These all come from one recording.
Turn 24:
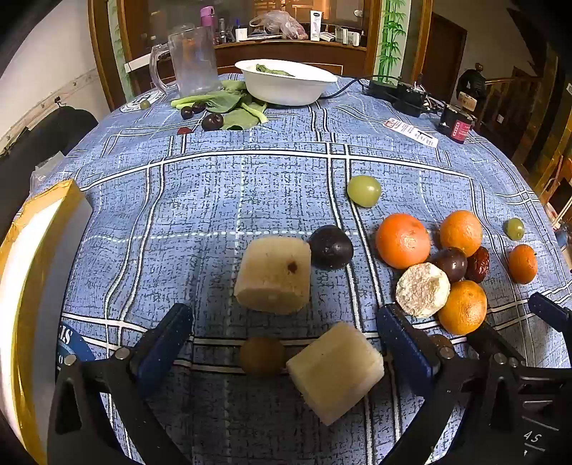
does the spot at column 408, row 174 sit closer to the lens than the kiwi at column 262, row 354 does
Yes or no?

no

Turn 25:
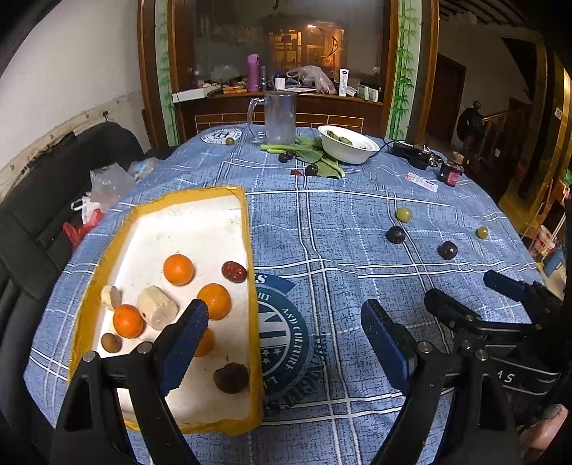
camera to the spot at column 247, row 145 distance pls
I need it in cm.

Its depth is about 53.6 cm.

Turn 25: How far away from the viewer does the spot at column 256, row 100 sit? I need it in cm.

About 43.7 cm.

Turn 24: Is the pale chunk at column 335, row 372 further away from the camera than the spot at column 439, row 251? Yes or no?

no

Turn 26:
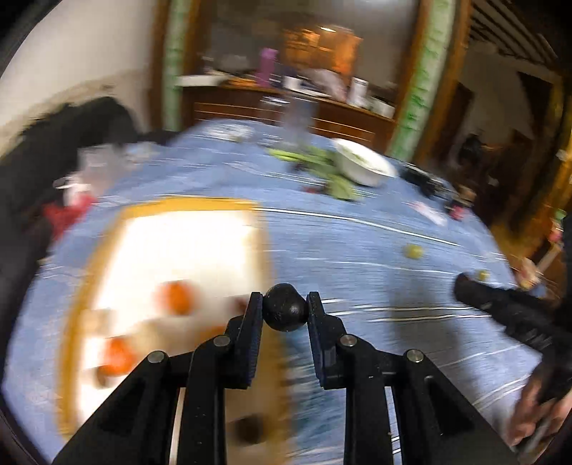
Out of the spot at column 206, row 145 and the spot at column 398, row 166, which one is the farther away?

The spot at column 398, row 166 sits farther back.

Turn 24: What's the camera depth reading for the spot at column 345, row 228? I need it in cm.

About 14.8 cm.

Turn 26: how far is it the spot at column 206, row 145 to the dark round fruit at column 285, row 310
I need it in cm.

47.4 cm

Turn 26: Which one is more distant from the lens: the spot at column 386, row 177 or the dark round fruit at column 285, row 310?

My answer is the spot at column 386, row 177.

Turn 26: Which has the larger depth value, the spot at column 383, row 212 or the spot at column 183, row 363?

The spot at column 383, row 212, I'd say.

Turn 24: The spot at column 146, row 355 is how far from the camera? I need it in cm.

Its depth is about 6.0 cm.

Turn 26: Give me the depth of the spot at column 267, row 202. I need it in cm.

32.5 cm, roughly.

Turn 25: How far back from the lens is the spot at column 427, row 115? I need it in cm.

That's 93.0 cm.

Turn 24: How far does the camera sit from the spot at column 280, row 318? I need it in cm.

Approximately 11.0 cm.

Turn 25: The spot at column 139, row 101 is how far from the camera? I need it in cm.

It's about 113.6 cm away.

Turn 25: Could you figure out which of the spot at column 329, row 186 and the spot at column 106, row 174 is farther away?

My answer is the spot at column 106, row 174.

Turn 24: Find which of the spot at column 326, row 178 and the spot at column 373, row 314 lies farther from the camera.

It's the spot at column 326, row 178.

